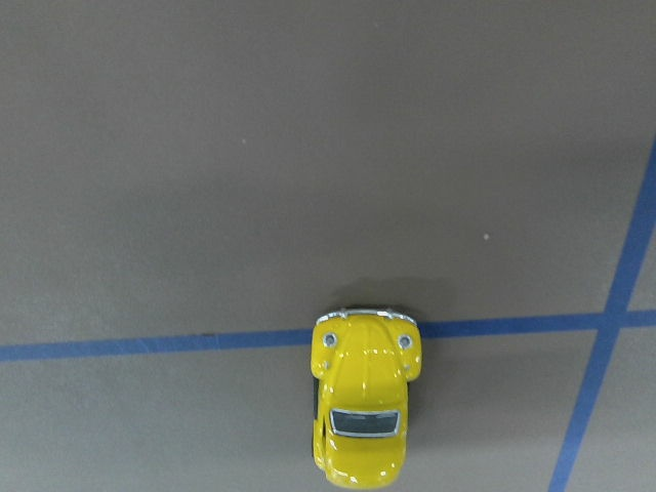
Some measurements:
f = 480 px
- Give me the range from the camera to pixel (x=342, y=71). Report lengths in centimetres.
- 16.0 cm
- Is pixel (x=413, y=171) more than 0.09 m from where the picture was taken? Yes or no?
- Yes
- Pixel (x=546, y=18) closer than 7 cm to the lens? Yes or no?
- No
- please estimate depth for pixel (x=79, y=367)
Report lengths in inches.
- 9.3 in
